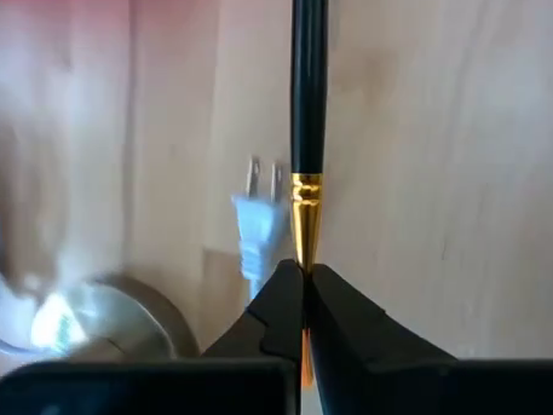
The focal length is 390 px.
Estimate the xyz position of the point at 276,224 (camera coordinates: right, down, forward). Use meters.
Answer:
(0.000, 0.007, 0.170)

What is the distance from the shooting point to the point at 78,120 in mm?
213

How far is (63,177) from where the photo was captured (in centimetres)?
22.1

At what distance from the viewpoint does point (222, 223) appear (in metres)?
0.19

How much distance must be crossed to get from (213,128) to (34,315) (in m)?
0.17

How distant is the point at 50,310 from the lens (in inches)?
8.44

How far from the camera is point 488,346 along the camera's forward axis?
161 mm

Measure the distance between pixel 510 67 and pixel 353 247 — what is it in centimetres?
9.2

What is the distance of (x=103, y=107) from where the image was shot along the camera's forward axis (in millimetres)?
207

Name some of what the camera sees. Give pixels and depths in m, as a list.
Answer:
- brush (309, 122): 0.096 m

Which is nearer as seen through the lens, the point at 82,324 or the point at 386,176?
the point at 386,176

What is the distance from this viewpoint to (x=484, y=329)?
161mm

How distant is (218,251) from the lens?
0.20 metres

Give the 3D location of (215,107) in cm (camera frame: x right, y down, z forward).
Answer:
(-2.9, -4.8, 18.6)

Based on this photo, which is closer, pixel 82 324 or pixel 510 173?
pixel 510 173

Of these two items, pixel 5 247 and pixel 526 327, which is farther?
pixel 5 247

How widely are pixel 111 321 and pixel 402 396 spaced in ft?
0.62

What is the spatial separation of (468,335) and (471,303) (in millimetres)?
14
